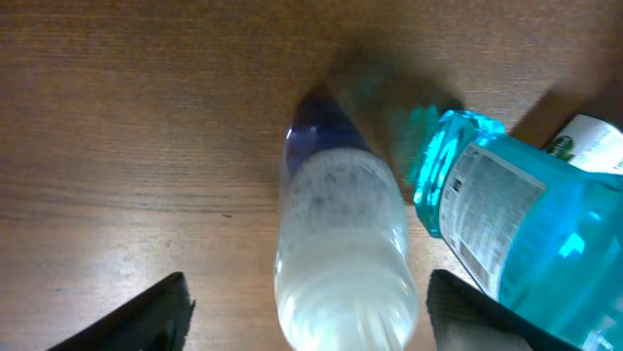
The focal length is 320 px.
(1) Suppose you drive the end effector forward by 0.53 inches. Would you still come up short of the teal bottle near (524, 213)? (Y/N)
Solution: Y
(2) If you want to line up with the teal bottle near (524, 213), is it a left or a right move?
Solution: right
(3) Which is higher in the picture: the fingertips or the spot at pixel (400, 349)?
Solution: the fingertips
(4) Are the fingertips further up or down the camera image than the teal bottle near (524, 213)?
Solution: down
